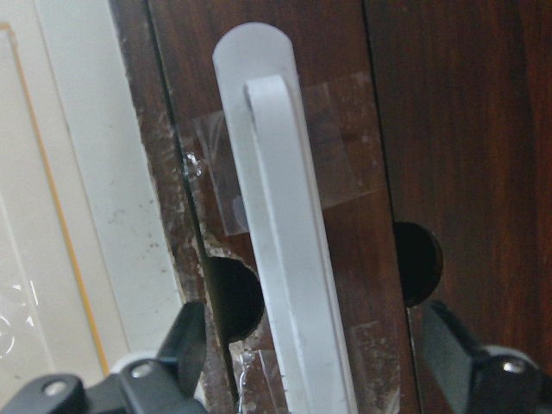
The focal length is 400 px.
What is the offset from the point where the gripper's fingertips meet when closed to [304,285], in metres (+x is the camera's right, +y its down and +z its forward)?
(-0.005, -0.013, -0.027)

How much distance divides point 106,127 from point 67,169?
2.3 cm

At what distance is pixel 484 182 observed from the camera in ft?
0.553

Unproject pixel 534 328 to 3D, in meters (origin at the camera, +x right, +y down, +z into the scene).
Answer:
(0.113, 0.055, 0.182)

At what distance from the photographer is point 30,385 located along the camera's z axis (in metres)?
0.094

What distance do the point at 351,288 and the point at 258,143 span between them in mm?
80

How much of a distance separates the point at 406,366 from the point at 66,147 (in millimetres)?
170

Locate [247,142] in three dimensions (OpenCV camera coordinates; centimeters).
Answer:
(-1.3, -2.3, 14.8)

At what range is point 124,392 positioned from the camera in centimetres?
9.1

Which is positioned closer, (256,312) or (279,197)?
(279,197)

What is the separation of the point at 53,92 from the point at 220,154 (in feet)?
0.224

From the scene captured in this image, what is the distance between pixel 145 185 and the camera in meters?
0.163

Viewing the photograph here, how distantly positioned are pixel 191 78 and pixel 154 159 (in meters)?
0.034

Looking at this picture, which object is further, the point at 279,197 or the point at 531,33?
the point at 531,33

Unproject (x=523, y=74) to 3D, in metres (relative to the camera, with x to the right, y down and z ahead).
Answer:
(0.097, -0.053, 0.163)

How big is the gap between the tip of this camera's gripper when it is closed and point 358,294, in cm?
2.4

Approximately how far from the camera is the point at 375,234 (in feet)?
0.550

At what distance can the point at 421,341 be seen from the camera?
17.7 centimetres

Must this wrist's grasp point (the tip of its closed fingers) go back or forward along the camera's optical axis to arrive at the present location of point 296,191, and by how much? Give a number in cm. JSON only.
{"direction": "back", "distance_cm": 3.2}

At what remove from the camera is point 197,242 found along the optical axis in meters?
0.162

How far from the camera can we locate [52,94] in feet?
0.509

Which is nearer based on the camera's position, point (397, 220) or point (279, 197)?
point (279, 197)

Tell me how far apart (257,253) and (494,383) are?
0.294 feet

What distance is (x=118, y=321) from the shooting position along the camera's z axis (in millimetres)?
172

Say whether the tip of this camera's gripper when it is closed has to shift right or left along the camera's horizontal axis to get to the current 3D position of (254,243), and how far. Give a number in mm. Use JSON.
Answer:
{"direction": "left", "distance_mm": 23}
